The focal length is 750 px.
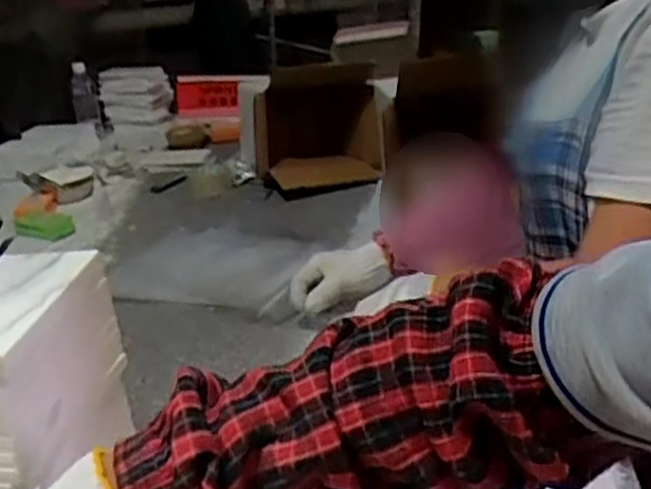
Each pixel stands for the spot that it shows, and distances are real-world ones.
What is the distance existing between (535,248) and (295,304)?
1.124 feet

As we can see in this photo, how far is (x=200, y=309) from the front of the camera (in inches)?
42.86

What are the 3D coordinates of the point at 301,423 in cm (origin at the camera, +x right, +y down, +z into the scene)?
(-1.1, 8.6, 36.2)

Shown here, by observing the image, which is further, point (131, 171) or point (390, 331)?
point (131, 171)

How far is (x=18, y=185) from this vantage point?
1.648m

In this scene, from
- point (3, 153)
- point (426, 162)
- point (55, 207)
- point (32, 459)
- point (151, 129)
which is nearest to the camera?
point (32, 459)

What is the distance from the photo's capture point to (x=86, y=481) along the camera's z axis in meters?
0.380

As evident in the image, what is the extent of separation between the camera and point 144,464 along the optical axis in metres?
0.374

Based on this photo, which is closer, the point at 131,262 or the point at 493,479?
the point at 493,479

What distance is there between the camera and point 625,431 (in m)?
0.305

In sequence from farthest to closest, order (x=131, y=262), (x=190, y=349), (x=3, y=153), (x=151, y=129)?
1. (x=151, y=129)
2. (x=3, y=153)
3. (x=131, y=262)
4. (x=190, y=349)

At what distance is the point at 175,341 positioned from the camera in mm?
979

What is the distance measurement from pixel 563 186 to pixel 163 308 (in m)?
0.609

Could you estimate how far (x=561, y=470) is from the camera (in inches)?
12.65

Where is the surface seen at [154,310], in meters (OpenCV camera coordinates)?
(-0.246, 0.095, 1.083)

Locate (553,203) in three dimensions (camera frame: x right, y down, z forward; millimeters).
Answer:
(221, -40, 731)

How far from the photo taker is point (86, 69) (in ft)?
7.868

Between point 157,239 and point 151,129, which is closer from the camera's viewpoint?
point 157,239

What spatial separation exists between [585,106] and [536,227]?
152mm

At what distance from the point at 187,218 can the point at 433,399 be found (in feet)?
3.852

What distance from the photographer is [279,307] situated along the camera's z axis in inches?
39.38

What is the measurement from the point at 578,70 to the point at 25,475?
2.046ft

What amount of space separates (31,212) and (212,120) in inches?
36.65
